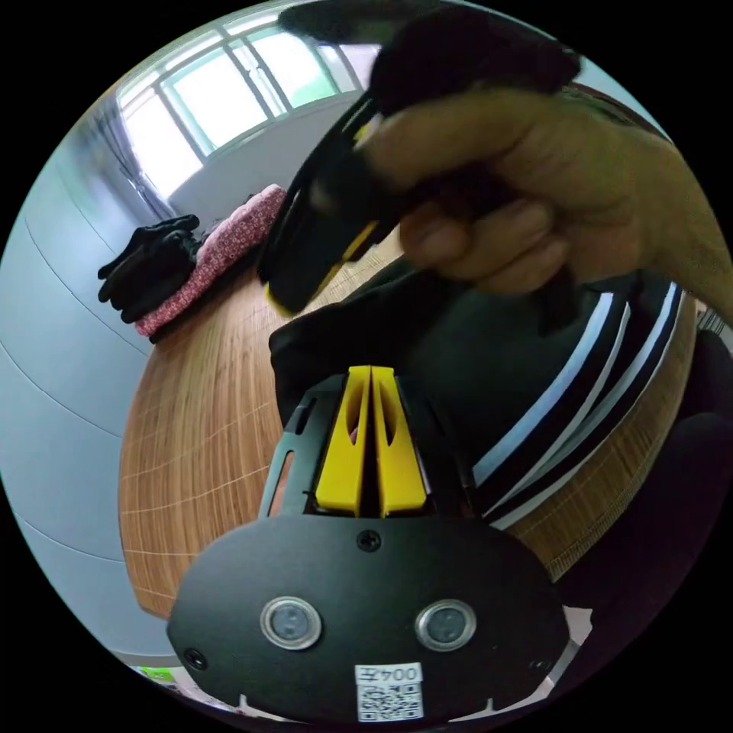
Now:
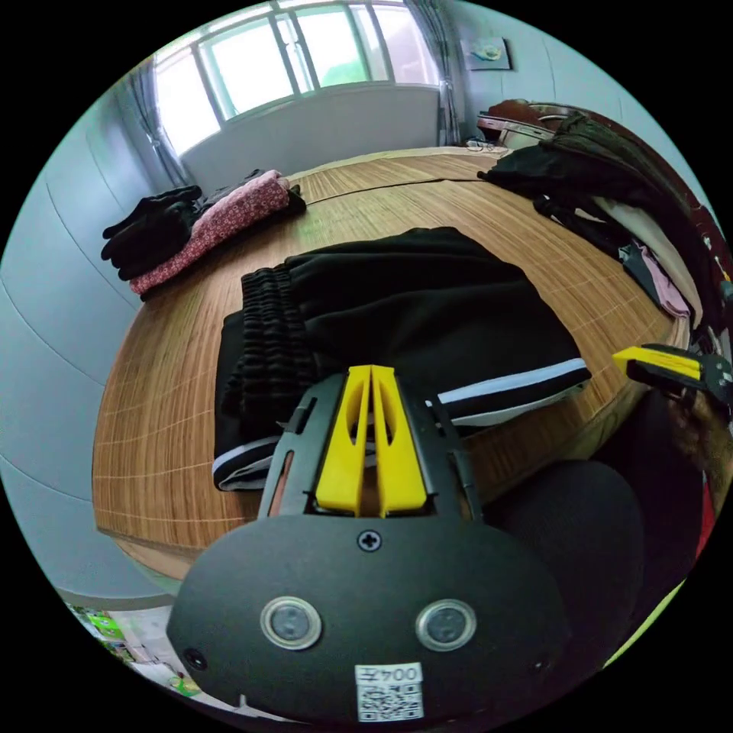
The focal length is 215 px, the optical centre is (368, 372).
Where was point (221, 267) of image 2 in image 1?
[237, 291]
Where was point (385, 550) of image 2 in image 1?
on the gripper
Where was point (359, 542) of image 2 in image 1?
on the gripper
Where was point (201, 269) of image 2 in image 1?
[213, 299]
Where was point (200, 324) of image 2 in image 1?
[226, 355]
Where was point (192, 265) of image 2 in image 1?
[203, 295]
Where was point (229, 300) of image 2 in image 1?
[258, 321]
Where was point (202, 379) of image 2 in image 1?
[245, 422]
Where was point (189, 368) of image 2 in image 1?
[223, 410]
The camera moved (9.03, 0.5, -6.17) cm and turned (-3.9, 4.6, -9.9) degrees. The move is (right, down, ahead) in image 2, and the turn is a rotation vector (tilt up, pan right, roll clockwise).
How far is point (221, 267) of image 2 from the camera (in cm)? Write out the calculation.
In image 1: (237, 291)
Lens distortion: too large to triangulate
Estimated depth ≈ 45.9 cm
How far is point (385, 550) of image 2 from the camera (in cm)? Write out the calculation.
In image 1: it moves with the camera, so can't triangulate
Estimated depth ≈ 4.3 cm
